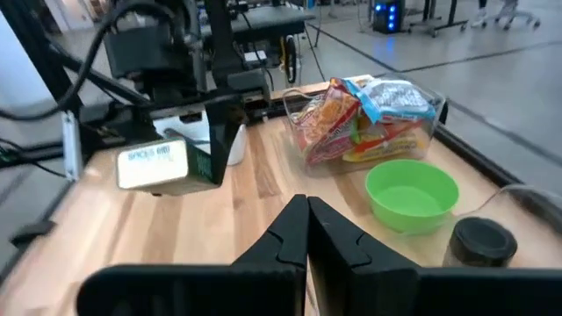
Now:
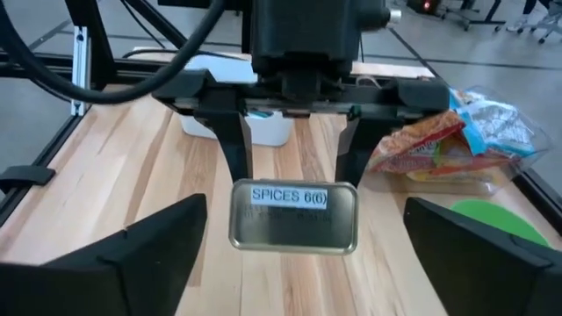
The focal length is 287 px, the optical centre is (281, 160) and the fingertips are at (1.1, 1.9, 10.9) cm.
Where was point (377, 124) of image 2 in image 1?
[218, 106]
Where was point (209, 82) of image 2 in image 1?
[116, 106]
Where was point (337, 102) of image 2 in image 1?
[201, 101]
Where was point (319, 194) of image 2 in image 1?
[164, 147]
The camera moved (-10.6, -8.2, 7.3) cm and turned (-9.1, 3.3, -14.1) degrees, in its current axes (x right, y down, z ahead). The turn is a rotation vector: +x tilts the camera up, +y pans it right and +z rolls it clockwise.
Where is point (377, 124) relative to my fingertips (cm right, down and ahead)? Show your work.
Match in image 1: (218, 106)
Lens distortion: small
Without the rotation = (218, 106) rotated by (9.1, -3.3, 14.1) degrees = (219, 39)
Shift in x = 219 - 377 = -158 px
Pixels from centre = 219 - 281 = -62 px
Depth = (focal length · move right - pixels from centre · move ahead) / shift = (287 · (-10.6) - (-62) · 7.3) / (-158) = (-3042.2 - (-452.6)) / (-158) = -2589.6 / (-158) = 16.4 cm
Right of the camera = (x - centre x) · depth / focal length = (377 - 281) · 16.4 / 287 = 5.5 cm
Down from the camera = (y - centre y) · depth / focal length = (124 - 160) · 16.4 / 287 = -2.1 cm
Offset = (right, down, depth) - fingertips = (5.5, -2.1, 16.4) - (1.1, 1.9, 10.9) = (4.4, -4.0, 5.5) cm
Is that point where the fingertips would close? no
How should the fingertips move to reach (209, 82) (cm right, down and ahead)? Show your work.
Match in image 1: (116, 106)
Lens distortion: small
Without the rotation = (116, 106) rotated by (9.1, -3.3, 14.1) degrees = (109, 9)
Shift in x = 109 - 209 = -100 px
Pixels from centre = 109 - 281 = -172 px
Depth = (focal length · move right - pixels from centre · move ahead) / shift = (287 · (-10.6) - (-172) · 7.3) / (-100) = (-3042.2 - (-1255.6)) / (-100) = -1786.6 / (-100) = 17.9 cm
Right of the camera = (x - centre x) · depth / focal length = (209 - 281) · 17.9 / 287 = -4.5 cm
Down from the camera = (y - centre y) · depth / focal length = (82 - 160) · 17.9 / 287 = -4.9 cm
Offset = (right, down, depth) - fingertips = (-4.5, -4.9, 17.9) - (1.1, 1.9, 10.9) = (-5.6, -6.8, 7.0) cm
Is that point where the fingertips would close? no
